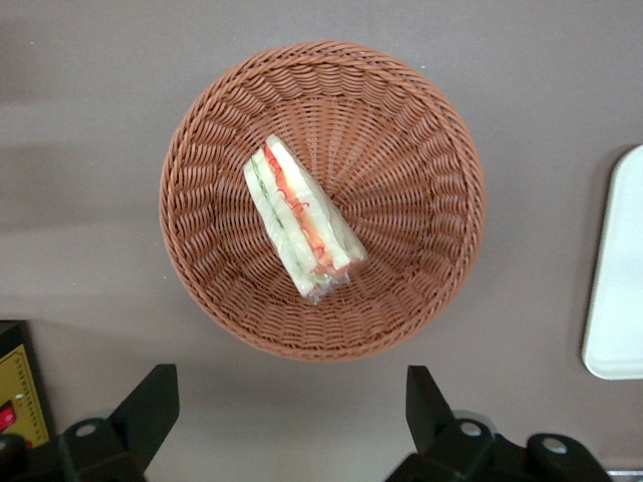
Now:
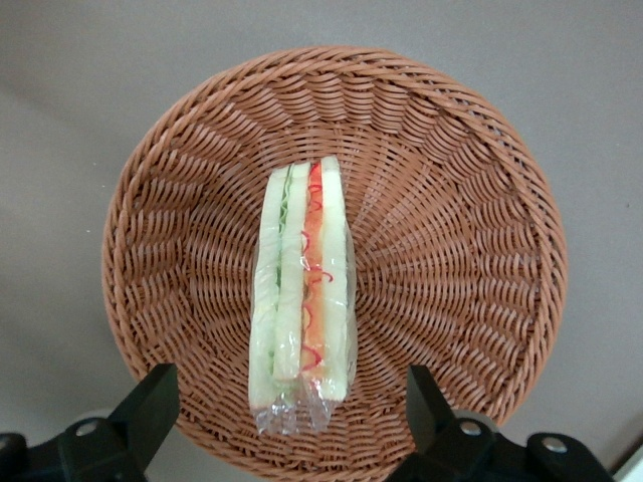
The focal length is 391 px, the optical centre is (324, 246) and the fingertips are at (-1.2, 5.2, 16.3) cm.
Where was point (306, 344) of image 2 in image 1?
[313, 247]
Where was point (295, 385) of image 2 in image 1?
[318, 269]
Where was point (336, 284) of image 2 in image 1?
[312, 205]
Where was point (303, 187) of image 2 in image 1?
[265, 164]
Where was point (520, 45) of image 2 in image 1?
out of view
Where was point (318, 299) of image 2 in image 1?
[307, 219]
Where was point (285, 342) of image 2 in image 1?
[302, 253]
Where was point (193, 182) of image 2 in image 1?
[203, 205]
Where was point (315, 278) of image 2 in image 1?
[299, 209]
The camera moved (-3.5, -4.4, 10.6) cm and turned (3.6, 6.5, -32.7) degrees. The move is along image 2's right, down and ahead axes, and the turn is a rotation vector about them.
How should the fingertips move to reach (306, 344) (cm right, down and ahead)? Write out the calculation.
Match in image 1: (313, 247)
Lens distortion: small
With the camera's turn undone = (313, 247) rotated by (-3.6, -6.5, 32.7) degrees = (265, 252)
Shift in y = 252 - 344 = -92 px
Pixels from centre = 252 - 246 = 6 px
Depth = (focal length × move down - pixels from centre × move ahead) / shift = (391 × (-4.4) - 6 × 10.6) / (-92) = (-1720.4 - 63.6) / (-92) = -1784 / (-92) = 19.4 cm
Right of the camera = (x - centre x) × depth / focal length = (306 - 324) × 19.4 / 391 = -0.9 cm
Down from the camera = (y - centre y) × depth / focal length = (344 - 246) × 19.4 / 391 = 4.9 cm
From the fingertips = (right, down, depth) - fingertips = (-0.9, 4.9, 19.4) - (-1.2, 5.2, 16.3) = (0.3, -0.3, 3.1) cm
Between the fingers? no
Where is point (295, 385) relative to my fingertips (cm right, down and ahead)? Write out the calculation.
Match in image 1: (318, 269)
Lens distortion: small
With the camera's turn undone = (318, 269) rotated by (-3.6, -6.5, 32.7) degrees = (257, 273)
Shift in y = 273 - 385 = -112 px
Pixels from centre = 273 - 246 = 27 px
Depth = (focal length × move down - pixels from centre × move ahead) / shift = (391 × (-4.4) - 27 × 10.6) / (-112) = (-1720.4 - 286.2) / (-112) = -2006.6 / (-112) = 17.9 cm
Right of the camera = (x - centre x) × depth / focal length = (295 - 324) × 17.9 / 391 = -1.3 cm
Down from the camera = (y - centre y) × depth / focal length = (385 - 246) × 17.9 / 391 = 6.4 cm
From the fingertips = (right, down, depth) - fingertips = (-1.3, 6.4, 17.9) - (-1.2, 5.2, 16.3) = (-0.1, 1.2, 1.6) cm
Between the fingers? maybe
